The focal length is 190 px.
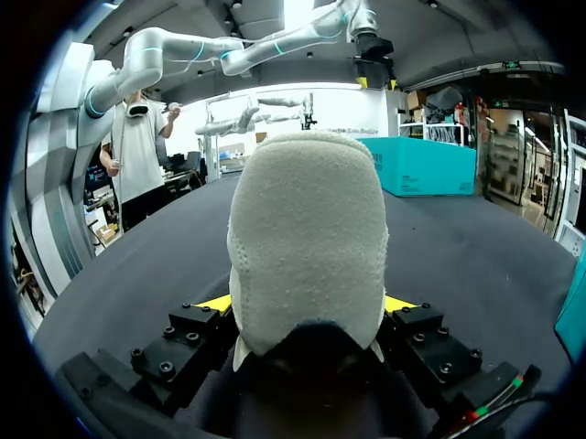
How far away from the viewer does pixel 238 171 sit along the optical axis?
1245 mm

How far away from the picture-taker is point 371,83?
3.759 metres

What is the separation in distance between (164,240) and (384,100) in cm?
534.2

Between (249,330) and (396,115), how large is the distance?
5.418 meters

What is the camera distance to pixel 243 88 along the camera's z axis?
11.956 ft

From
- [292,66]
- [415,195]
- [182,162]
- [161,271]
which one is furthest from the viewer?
[292,66]

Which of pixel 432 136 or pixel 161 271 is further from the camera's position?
pixel 432 136

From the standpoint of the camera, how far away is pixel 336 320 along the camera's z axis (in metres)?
0.061

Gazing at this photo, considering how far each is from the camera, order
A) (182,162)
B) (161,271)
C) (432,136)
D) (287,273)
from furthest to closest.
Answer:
(182,162) → (432,136) → (161,271) → (287,273)

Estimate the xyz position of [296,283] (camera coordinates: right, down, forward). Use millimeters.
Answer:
(-4, 19, 61)

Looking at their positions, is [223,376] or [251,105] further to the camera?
[251,105]

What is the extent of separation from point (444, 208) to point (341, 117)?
14.821ft

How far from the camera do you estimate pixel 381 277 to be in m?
0.070

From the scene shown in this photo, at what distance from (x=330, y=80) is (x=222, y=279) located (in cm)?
511.0

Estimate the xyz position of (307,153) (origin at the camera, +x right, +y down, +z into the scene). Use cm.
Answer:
(0.0, -2.5, 6.2)

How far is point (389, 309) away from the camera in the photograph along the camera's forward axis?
0.272ft

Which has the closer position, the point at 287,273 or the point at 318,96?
the point at 287,273

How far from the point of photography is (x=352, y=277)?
0.205 feet

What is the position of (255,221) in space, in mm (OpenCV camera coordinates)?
(-18, -1, 64)

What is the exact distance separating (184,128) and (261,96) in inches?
150.69

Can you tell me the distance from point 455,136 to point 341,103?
276.8 cm

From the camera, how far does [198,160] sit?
85.08 inches

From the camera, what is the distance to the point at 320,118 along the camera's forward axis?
4.013 m
